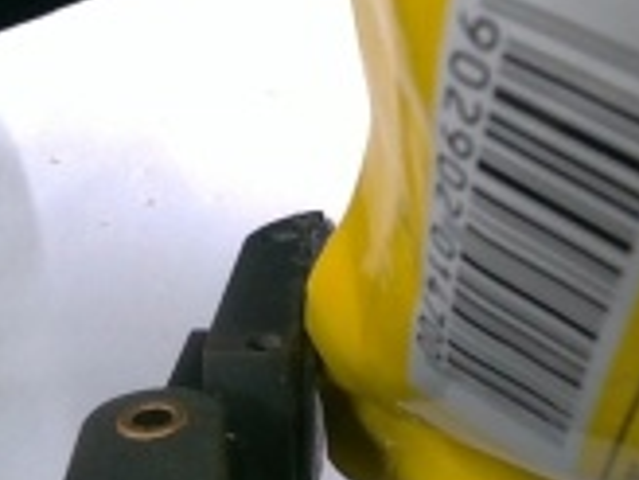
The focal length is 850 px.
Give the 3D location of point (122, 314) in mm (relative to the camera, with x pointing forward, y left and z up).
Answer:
(248, 56, -21)

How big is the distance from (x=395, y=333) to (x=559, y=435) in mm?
16

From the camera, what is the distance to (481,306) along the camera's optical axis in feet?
0.200

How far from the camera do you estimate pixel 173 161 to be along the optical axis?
286 mm

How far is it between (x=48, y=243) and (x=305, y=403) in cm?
20.5

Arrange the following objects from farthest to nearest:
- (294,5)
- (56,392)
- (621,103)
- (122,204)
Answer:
(294,5) > (122,204) > (56,392) > (621,103)

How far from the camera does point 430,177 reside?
0.189ft

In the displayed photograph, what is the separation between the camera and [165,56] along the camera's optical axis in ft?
1.072

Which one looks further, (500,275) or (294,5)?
(294,5)

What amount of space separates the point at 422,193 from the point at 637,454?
0.025m

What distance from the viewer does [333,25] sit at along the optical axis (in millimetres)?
321

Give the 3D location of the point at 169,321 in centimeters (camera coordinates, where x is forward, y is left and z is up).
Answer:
(24.3, 4.2, -2.3)

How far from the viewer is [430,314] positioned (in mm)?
66

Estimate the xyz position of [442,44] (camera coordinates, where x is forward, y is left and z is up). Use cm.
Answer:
(5.1, -0.7, 1.2)

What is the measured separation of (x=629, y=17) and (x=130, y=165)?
0.852 ft

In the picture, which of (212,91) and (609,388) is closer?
(609,388)

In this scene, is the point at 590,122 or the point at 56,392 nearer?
the point at 590,122

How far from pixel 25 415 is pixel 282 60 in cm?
15.3

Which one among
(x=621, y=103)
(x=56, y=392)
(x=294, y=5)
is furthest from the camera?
(x=294, y=5)

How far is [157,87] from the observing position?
1.031 feet

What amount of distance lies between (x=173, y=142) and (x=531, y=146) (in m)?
0.253

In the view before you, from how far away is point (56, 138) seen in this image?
30.5 cm

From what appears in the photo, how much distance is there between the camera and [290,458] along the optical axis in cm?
8.1
